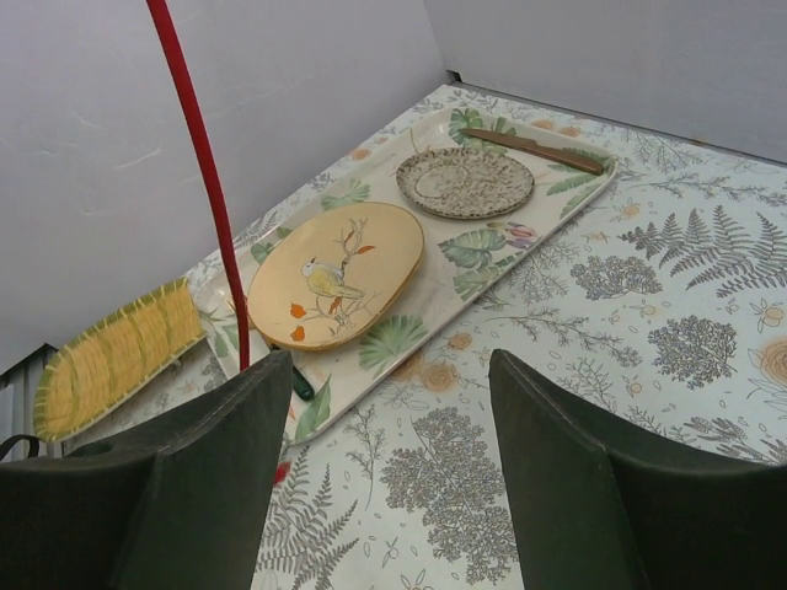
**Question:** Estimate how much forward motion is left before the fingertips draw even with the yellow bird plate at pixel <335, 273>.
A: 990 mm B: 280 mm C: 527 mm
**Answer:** B

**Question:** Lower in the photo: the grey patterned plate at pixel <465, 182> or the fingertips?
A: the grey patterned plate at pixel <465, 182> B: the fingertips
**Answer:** B

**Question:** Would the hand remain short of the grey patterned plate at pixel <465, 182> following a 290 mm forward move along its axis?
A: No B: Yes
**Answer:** B

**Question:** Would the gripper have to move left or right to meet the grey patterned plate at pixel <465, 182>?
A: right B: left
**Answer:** A

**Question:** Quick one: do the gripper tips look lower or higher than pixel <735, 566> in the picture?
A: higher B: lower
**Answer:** A

